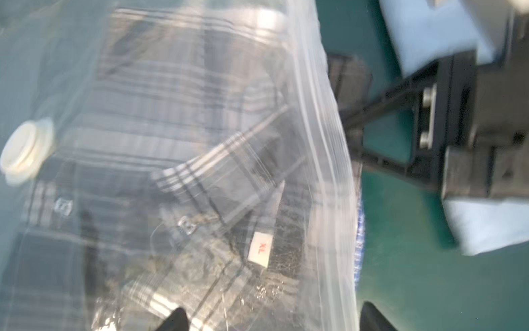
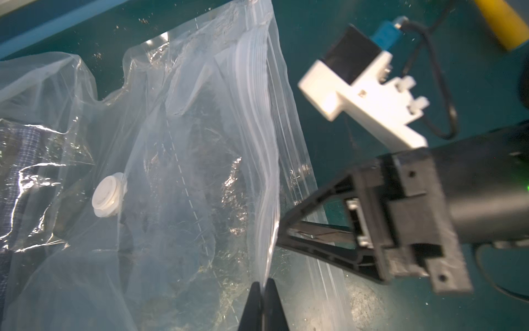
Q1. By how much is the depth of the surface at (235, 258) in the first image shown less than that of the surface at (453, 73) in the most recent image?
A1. 101 mm

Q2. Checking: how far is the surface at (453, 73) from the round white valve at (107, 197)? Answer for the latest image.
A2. Approximately 503 mm

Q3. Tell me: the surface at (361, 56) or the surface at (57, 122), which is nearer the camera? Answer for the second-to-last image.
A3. The surface at (57, 122)

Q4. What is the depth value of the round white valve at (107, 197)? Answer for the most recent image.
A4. Approximately 221 mm

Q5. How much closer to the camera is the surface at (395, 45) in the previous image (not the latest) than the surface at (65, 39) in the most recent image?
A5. 58 mm

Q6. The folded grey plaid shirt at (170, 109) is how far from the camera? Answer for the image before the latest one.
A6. Approximately 203 mm

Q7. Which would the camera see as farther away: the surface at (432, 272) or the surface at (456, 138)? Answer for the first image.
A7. The surface at (432, 272)

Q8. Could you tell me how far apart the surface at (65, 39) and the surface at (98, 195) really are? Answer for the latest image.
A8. Approximately 251 mm

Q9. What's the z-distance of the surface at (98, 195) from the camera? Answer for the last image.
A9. Approximately 222 mm

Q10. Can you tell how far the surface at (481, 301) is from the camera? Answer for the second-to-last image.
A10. Approximately 201 mm

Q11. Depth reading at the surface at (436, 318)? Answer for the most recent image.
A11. Approximately 210 mm

